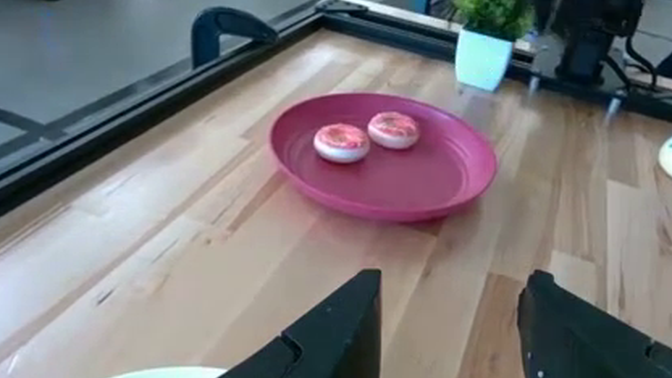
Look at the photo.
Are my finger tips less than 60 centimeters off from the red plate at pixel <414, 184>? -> yes
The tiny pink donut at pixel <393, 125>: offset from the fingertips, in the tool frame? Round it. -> left by 0.03 meters, down by 0.04 meters, forward by 0.40 meters
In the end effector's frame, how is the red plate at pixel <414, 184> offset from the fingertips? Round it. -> left by 0.01 meters, down by 0.08 meters, forward by 0.34 meters
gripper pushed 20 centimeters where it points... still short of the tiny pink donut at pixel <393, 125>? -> yes
